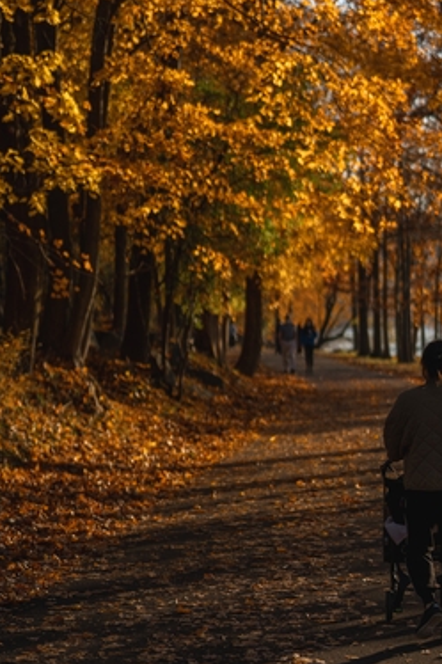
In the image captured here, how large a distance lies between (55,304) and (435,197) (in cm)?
1673

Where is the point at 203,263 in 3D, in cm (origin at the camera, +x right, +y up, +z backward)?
(-34, 133, -2751)

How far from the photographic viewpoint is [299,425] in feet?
98.2

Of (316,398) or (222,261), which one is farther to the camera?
(316,398)

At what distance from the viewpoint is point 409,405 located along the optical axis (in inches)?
365

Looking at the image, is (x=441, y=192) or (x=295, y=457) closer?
(x=295, y=457)

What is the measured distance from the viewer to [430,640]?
926 centimetres

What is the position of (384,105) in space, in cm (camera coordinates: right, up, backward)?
(281, 390, -2420)

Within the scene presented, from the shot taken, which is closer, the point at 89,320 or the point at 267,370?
the point at 89,320

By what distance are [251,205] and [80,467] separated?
8.71 metres

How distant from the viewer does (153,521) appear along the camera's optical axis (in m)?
15.2

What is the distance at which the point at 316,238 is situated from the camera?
118ft

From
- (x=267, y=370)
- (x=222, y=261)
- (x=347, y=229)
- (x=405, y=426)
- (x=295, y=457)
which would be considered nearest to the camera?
(x=405, y=426)

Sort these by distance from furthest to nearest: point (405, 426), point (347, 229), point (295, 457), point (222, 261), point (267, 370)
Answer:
point (267, 370), point (347, 229), point (222, 261), point (295, 457), point (405, 426)

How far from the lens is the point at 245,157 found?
79.8ft

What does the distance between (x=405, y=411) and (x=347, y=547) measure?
4120 millimetres

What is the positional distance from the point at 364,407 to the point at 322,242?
16.5 feet

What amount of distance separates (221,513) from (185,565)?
333 centimetres

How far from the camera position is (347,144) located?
25.3 meters

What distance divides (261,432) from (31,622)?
18.2 m

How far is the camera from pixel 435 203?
37.1 metres

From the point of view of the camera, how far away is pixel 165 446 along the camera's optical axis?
2276 cm

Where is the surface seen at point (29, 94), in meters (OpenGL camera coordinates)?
(-2.38, 2.94, -17.59)
